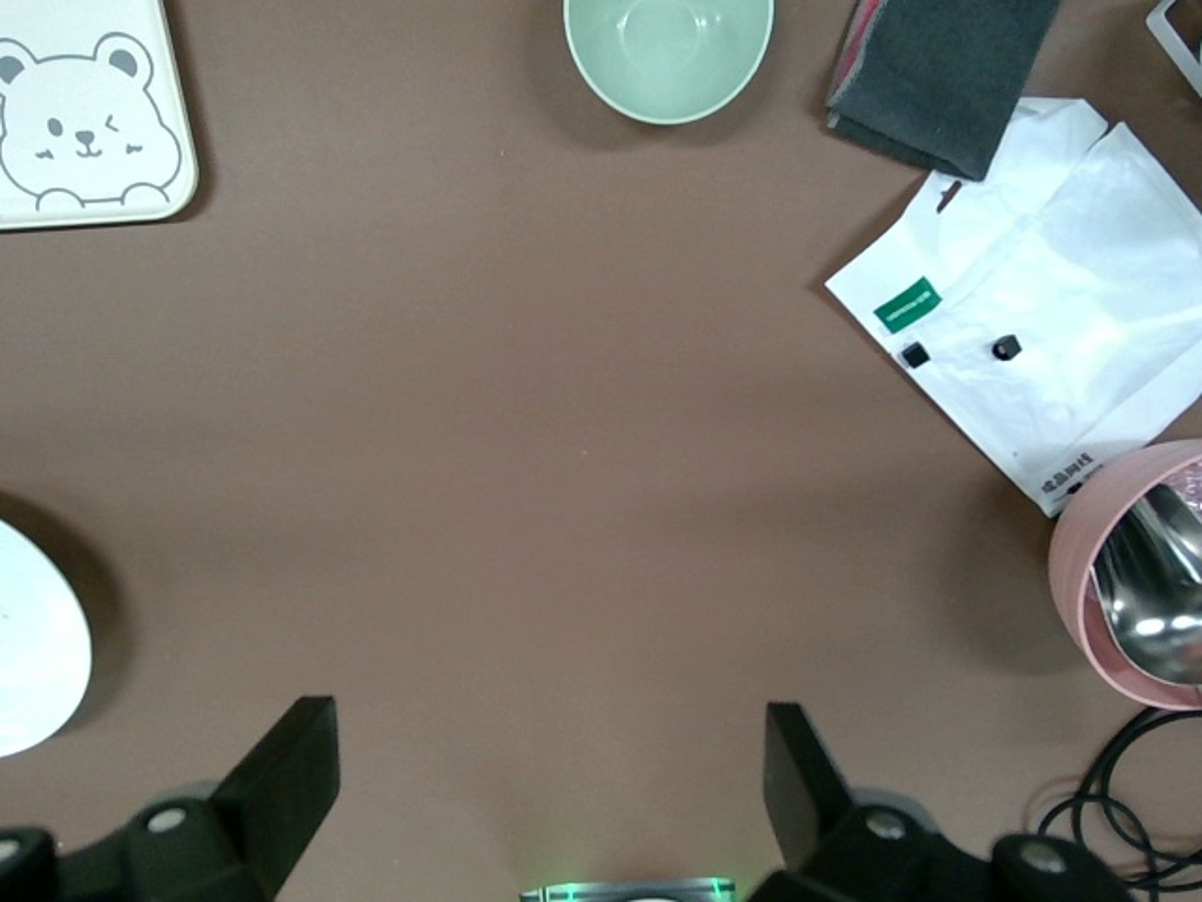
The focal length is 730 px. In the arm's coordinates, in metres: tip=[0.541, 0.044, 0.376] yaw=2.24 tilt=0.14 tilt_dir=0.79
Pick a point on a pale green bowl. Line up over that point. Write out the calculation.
Pale green bowl: at (665, 61)
Where the gripper would land: (576, 403)
Error right in the image ≈ 0.060 m
Error up in the image ≈ 0.223 m
Image right, in the arm's axes = (cos(yaw), sin(yaw)) = (cos(2.24), sin(2.24)) = (-0.620, 0.784)
Image up, in the arm's axes = (-sin(yaw), cos(yaw)) = (-0.784, -0.620)
Move = error right · image right + error up · image up = 0.060 · (-0.620, 0.784) + 0.223 · (-0.784, -0.620) = (-0.212, -0.091) m
Goal = tip + move = (0.541, 0.044) + (-0.212, -0.091) = (0.329, -0.047) m
Distance to move = √((-0.212)² + (-0.091)²) = 0.231 m
Lined up before the move (within 0.02 m)? 0.231 ≥ 0.02, so no
